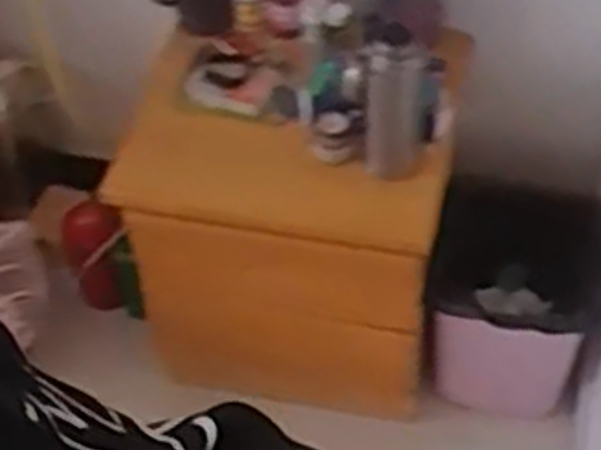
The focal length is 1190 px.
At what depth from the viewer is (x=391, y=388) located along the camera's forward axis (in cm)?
174.5

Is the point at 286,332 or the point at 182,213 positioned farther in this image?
the point at 286,332

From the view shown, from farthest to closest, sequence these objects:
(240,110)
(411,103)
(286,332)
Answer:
(286,332) > (240,110) > (411,103)

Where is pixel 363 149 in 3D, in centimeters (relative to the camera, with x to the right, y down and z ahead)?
(7.8, -9.4, 146.3)

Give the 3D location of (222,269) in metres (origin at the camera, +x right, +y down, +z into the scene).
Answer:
(-0.103, 0.060, 1.595)

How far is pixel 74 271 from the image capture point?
190.7cm

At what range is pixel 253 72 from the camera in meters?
1.549

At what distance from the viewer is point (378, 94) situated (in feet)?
4.470

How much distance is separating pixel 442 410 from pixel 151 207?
54.9 cm

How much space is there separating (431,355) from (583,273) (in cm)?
28.8

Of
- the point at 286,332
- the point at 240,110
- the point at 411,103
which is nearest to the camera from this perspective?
the point at 411,103

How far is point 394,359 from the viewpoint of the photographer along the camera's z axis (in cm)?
167.5

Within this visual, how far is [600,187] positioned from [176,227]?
610 millimetres

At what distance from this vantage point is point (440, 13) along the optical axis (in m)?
1.497

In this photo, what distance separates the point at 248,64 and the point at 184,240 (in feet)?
0.799

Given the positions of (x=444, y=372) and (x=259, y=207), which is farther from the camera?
(x=444, y=372)

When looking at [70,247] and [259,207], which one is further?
[70,247]

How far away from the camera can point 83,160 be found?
1.991 m

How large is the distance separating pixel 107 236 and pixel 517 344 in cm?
63.3

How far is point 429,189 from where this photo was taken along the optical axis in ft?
4.559

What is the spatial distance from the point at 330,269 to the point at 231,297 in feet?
0.670

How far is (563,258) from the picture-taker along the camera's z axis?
5.723 feet

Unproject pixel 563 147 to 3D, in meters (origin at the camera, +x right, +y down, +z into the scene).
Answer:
(0.368, -0.109, 1.644)
